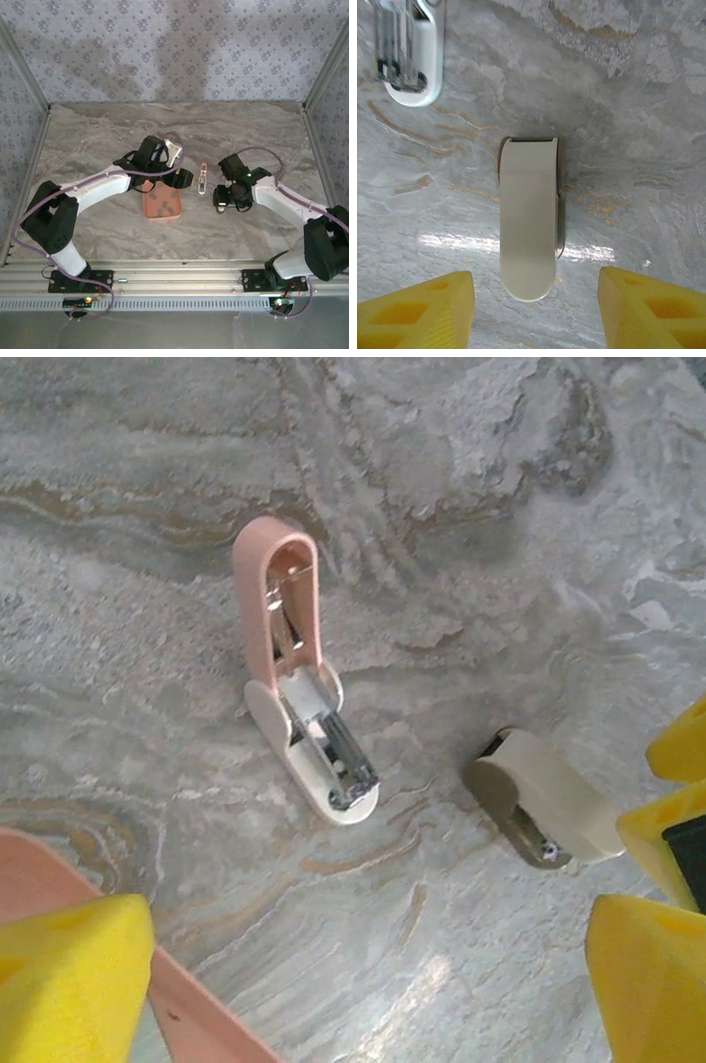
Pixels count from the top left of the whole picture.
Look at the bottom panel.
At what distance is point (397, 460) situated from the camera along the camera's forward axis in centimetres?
29.0

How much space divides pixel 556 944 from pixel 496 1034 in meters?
0.048

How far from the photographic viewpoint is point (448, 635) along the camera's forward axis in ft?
0.892

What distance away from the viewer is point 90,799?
0.625 ft

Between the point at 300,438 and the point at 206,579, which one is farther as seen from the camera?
the point at 300,438

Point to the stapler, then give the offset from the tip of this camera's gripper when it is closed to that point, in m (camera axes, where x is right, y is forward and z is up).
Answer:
[303,688], offset (-0.020, 0.114, 0.043)

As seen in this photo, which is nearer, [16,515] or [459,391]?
[16,515]

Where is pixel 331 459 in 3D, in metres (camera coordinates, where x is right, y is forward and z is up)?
(-0.010, 0.273, 0.119)

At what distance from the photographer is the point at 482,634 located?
0.923 ft

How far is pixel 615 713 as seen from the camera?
1.001 feet

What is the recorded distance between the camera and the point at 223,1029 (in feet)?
0.543

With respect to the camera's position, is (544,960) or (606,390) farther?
(606,390)

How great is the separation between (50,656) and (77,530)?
0.166 feet

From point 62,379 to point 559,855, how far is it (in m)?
0.284

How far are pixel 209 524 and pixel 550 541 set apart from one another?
19.1 centimetres

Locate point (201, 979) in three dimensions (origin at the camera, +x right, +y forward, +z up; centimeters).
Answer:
(-5.0, 18.9, -8.9)

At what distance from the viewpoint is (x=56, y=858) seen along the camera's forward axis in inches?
5.65

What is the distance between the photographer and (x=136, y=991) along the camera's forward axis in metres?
0.089
